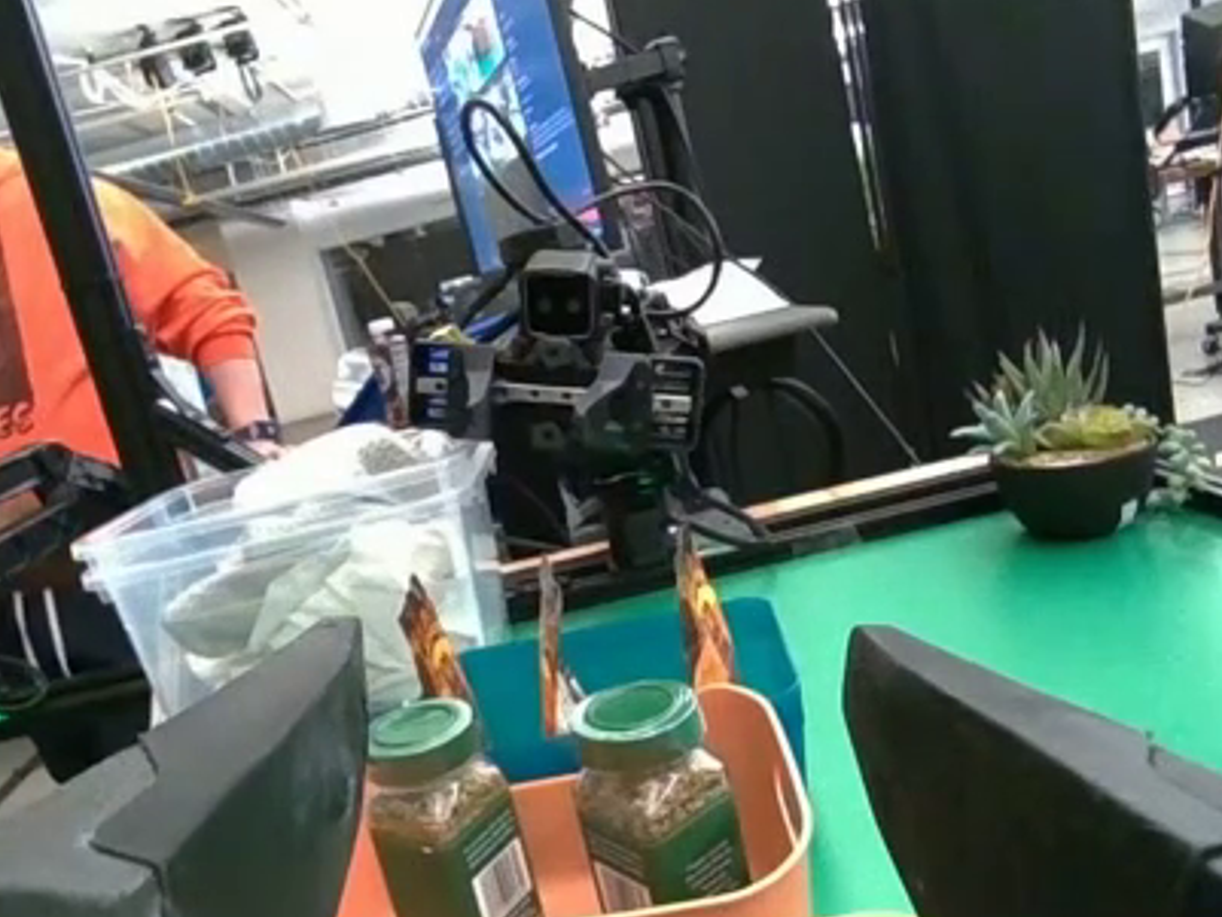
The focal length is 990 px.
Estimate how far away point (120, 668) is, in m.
0.85
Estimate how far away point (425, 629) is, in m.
0.48
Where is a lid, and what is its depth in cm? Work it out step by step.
Location: (635, 726)
Endpoints: (574, 733), (698, 715)
Size in the image = sqrt((698 - 574)**2 + (733 - 715)**2) = 125 px
Physical size ~ 4.1 cm
Distance from the camera = focal length * physical size / size in the image = 990 * 4.1 / 125 = 32.5 cm
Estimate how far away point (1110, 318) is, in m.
2.13
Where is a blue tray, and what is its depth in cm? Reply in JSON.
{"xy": [620, 653], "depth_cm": 54.3}
